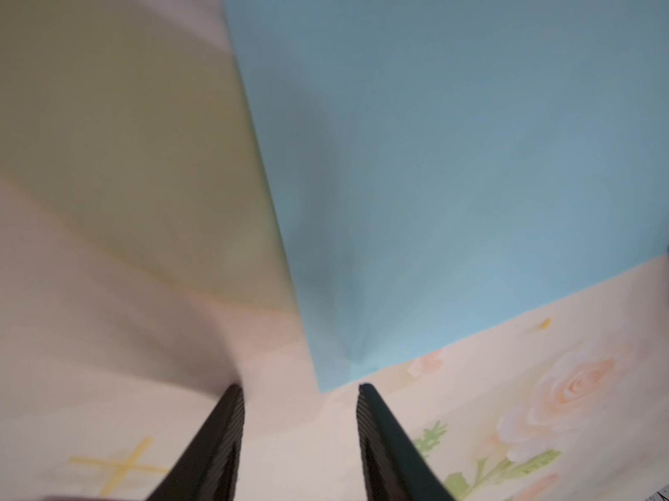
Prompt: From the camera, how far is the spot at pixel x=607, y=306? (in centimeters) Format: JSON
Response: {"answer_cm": 14.0}

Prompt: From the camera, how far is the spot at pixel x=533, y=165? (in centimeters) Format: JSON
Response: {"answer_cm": 8.5}

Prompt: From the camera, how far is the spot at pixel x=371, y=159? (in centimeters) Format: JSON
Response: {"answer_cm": 6.9}

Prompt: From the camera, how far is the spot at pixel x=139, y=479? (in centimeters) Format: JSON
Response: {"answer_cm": 9.2}

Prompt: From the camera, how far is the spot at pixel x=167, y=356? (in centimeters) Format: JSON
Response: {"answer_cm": 7.3}

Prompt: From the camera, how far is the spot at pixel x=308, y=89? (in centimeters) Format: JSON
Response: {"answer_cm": 5.7}

